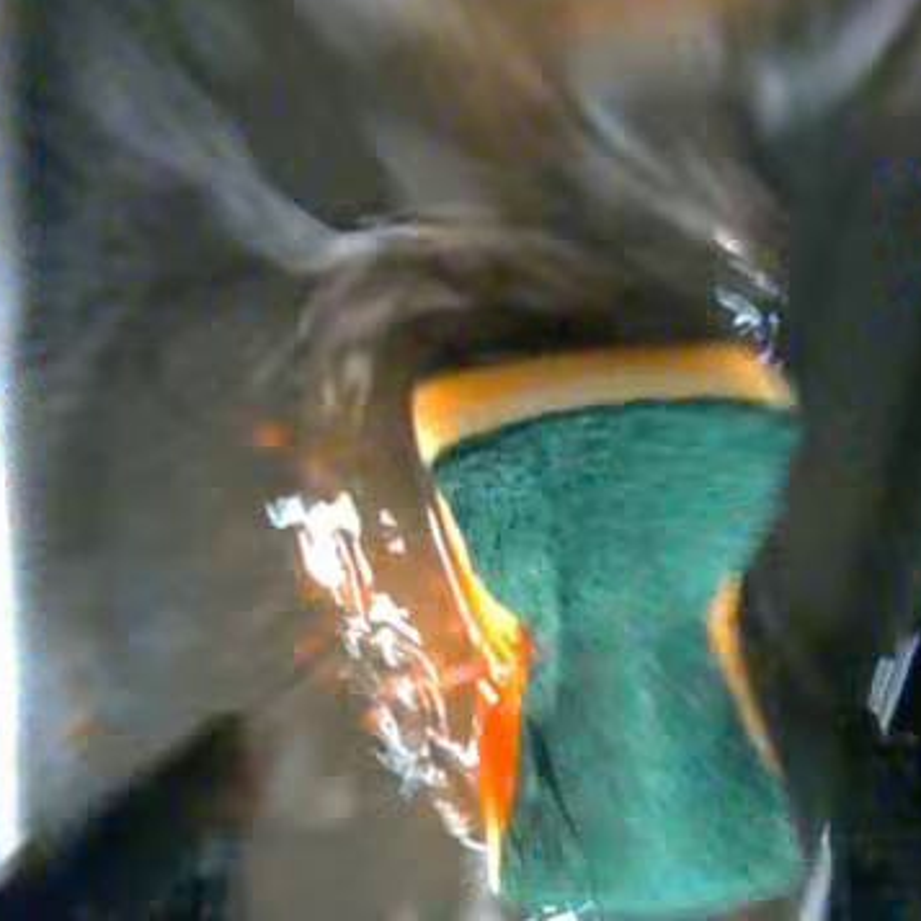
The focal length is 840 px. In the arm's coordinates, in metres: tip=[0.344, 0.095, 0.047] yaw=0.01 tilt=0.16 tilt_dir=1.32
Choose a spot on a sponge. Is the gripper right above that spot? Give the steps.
Sponge: pixel (617, 635)
Going straight down, the gripper lands at: (532, 640)
Error right in the picture ≈ 0.013 m
Error up in the picture ≈ 0.001 m
Picture right, in the arm's axes = (cos(yaw), sin(yaw)) = (cos(0.01), sin(0.01)) = (1.000, 0.010)
Picture up, in the arm's axes = (-sin(yaw), cos(yaw)) = (-0.010, 1.000)
Move = error right * picture right + error up * picture up = 0.013 * (1.000, 0.010) + 0.001 * (-0.010, 1.000) = (0.013, 0.001) m
Goal = tip + move = (0.344, 0.095) + (0.013, 0.001) = (0.357, 0.096) m
Distance to move = sqrt(0.013^2 + 0.001^2) = 0.013 m
Lined up (within 0.02 m)? 0.013 < 0.02, so yes
